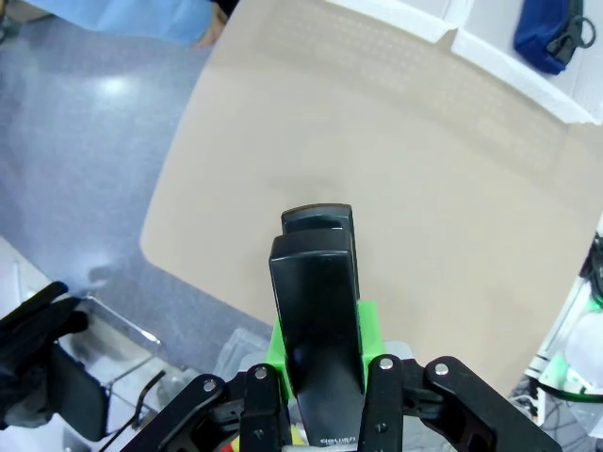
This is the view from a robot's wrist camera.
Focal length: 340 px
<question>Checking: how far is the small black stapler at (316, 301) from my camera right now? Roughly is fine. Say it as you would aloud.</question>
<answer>eleven centimetres</answer>
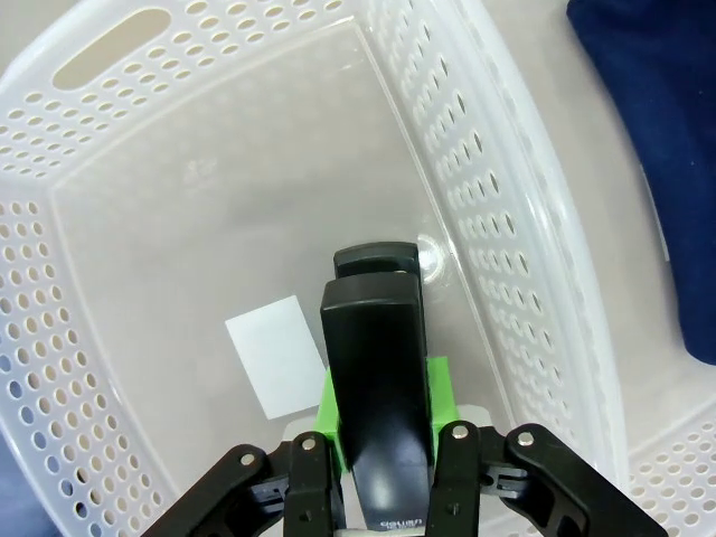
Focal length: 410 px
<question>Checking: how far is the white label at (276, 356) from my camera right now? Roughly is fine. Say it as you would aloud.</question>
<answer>eighteen centimetres</answer>
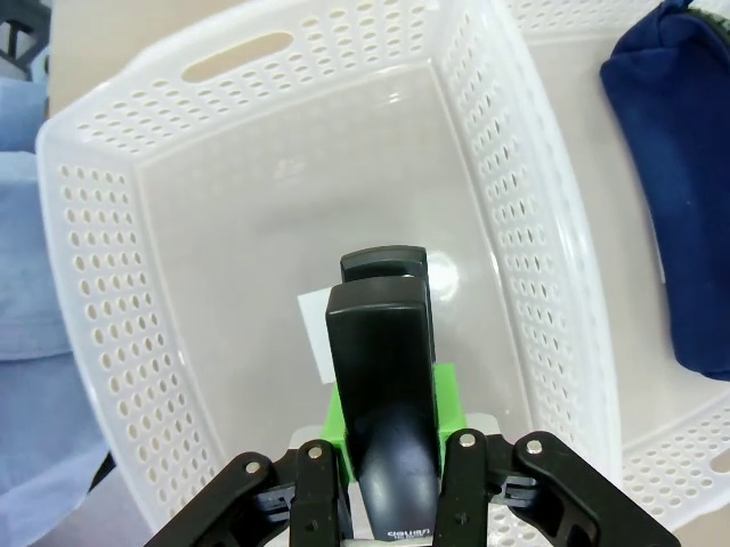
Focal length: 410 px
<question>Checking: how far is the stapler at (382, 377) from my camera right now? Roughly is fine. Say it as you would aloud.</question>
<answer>eleven centimetres</answer>
